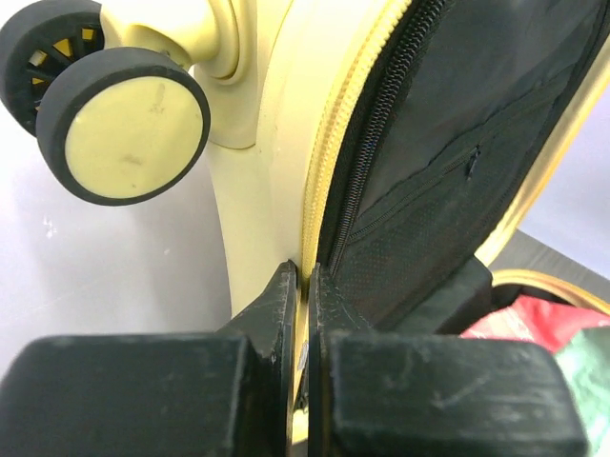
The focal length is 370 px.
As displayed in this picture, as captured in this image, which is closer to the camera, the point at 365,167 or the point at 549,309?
the point at 365,167

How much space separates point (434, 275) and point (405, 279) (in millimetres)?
90

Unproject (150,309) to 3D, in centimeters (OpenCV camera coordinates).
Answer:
(-12.9, 6.6, 31.0)

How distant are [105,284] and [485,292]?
1.393 feet

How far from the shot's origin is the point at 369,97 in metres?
0.122

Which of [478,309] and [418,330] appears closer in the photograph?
[418,330]

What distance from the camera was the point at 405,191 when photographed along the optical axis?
0.223 m

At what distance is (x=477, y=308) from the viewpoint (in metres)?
0.460

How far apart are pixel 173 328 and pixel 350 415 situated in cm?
34.6

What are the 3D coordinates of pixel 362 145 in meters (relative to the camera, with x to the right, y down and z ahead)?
(0.020, -0.030, 0.131)

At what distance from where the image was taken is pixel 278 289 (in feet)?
0.372

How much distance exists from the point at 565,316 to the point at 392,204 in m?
0.379

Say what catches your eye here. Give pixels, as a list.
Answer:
- wheels (133, 124)

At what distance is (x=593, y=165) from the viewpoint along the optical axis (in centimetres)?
64.6

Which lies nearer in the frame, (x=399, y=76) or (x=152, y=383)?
(x=152, y=383)

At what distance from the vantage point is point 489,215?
0.411 metres

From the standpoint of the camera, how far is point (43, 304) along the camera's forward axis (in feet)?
0.790

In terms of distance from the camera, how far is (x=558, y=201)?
710 millimetres
